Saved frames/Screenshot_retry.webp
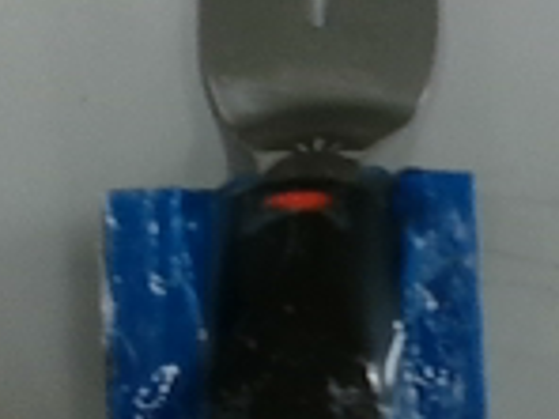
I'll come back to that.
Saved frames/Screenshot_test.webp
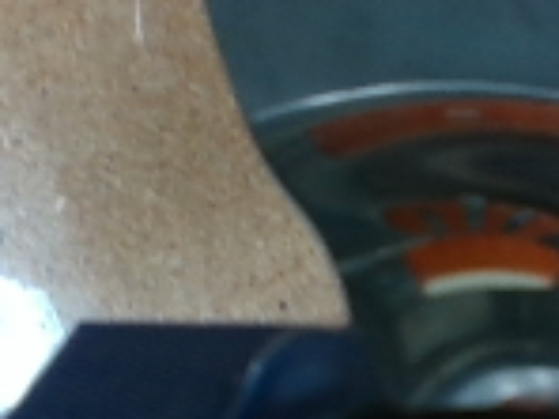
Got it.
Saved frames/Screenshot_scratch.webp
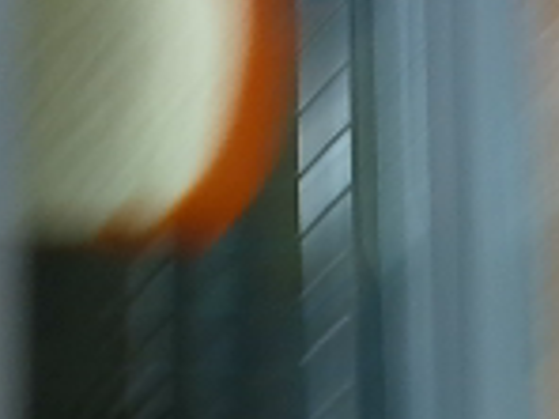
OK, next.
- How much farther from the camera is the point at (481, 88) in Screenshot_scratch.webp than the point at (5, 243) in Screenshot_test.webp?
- 0.106m
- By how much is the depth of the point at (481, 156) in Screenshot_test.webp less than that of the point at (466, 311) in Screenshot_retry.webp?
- 0.052m
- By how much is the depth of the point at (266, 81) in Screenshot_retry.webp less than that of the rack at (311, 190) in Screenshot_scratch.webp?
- 0.123m
